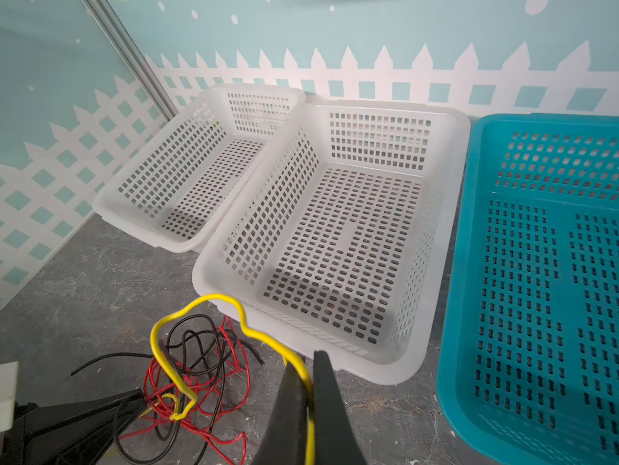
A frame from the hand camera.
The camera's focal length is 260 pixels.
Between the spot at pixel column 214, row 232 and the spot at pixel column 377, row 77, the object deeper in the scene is the spot at pixel column 377, row 77.
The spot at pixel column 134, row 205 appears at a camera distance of 499 mm.
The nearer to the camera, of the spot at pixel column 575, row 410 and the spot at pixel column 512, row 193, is the spot at pixel column 575, row 410.
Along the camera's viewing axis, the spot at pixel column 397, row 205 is 429 mm out.
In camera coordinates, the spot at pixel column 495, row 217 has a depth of 383 mm.
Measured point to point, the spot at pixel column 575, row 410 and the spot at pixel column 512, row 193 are 256 mm apart.
